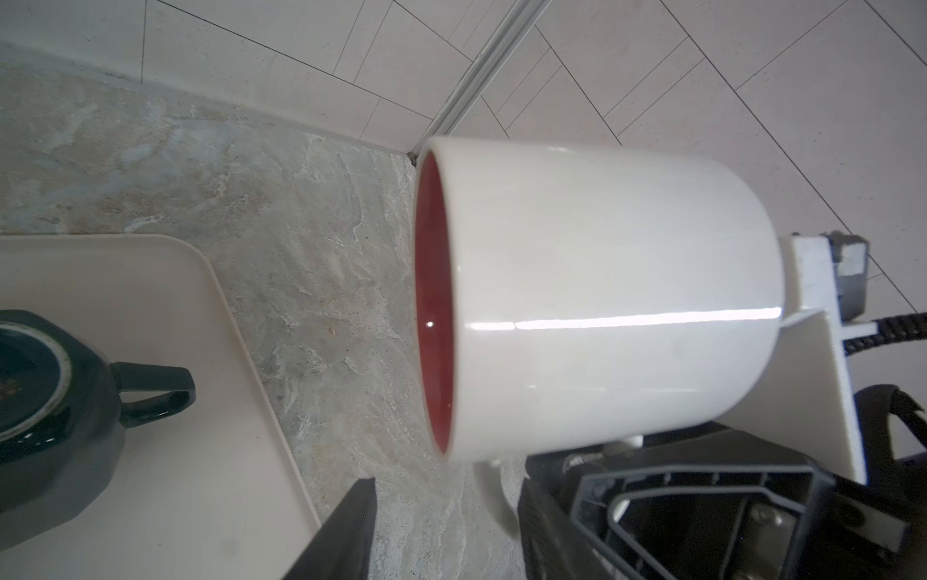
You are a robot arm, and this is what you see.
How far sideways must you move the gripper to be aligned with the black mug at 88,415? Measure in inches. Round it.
left by 6
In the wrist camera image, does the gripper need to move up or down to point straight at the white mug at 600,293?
up
